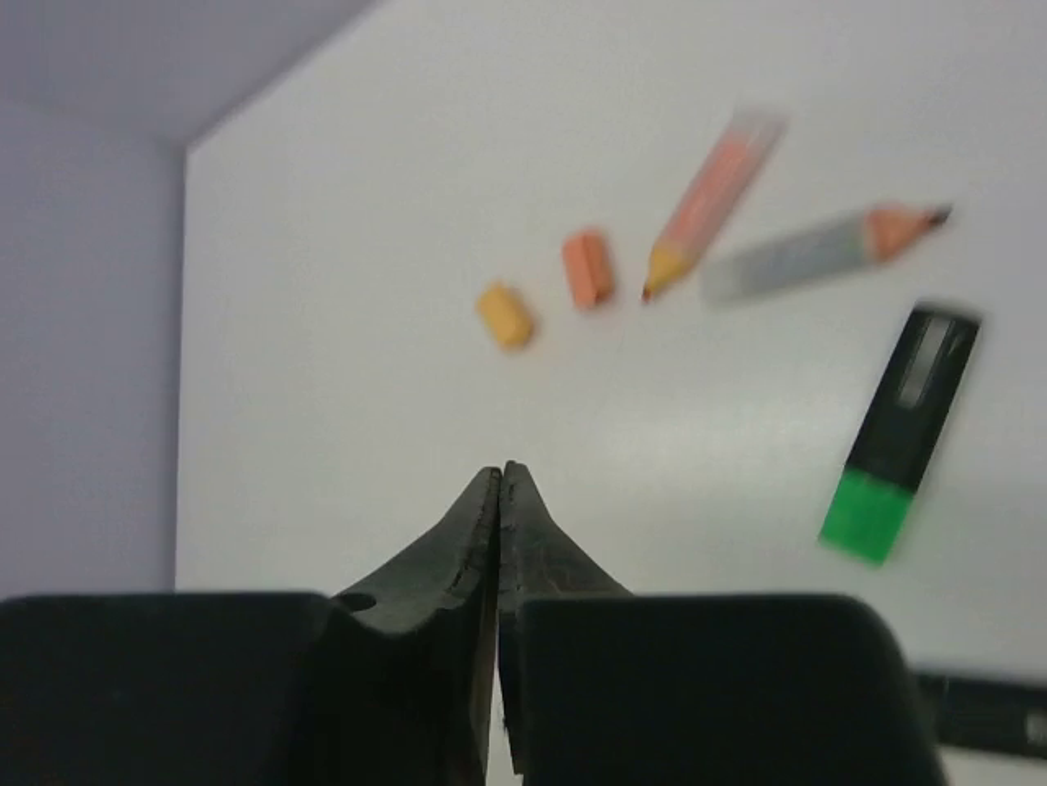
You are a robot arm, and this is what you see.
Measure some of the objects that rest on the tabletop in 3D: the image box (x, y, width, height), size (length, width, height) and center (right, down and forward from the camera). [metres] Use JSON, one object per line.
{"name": "black green highlighter", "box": [820, 303, 160, 262], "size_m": [0.102, 0.026, 0.016], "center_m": [0.150, 0.016, 0.255]}
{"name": "orange eraser", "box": [563, 229, 50, 80], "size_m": [0.043, 0.020, 0.016], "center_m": [0.037, -0.066, 0.356]}

